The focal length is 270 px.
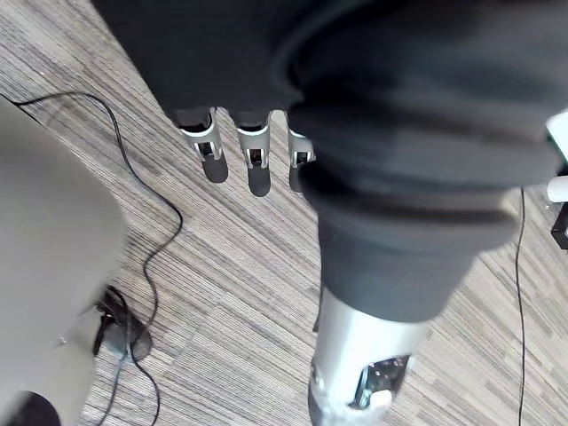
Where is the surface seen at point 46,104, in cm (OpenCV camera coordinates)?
(-42.0, -20.4, 46.3)

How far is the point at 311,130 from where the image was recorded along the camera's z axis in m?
0.066

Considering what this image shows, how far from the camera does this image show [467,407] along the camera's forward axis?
873 mm

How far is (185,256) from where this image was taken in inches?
22.21

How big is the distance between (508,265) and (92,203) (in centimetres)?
111.7

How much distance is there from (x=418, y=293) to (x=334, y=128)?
0.147 ft

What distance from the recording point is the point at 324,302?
79 millimetres

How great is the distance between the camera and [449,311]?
0.813m

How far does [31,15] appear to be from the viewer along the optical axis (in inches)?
17.51

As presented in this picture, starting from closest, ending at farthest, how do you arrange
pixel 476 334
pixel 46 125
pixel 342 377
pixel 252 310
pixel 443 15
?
pixel 443 15 < pixel 342 377 < pixel 46 125 < pixel 252 310 < pixel 476 334

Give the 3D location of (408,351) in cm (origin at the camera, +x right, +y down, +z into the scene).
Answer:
(3.5, 3.9, 8.1)

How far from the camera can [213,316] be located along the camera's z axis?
59.4 cm

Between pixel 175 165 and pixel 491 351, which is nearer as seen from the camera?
pixel 175 165

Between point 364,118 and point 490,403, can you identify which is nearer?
point 364,118

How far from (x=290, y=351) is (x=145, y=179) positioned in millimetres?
508

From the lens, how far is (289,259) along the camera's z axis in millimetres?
641

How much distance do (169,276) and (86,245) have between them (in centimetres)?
47.5

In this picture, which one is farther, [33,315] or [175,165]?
[175,165]

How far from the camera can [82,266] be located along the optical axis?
122 millimetres

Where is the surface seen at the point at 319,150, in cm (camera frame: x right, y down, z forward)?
(0.7, -1.8, 6.6)

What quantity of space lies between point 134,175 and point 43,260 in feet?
1.549

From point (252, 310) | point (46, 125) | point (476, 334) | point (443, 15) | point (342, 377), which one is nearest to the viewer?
point (443, 15)

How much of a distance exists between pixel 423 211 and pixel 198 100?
7.9 cm
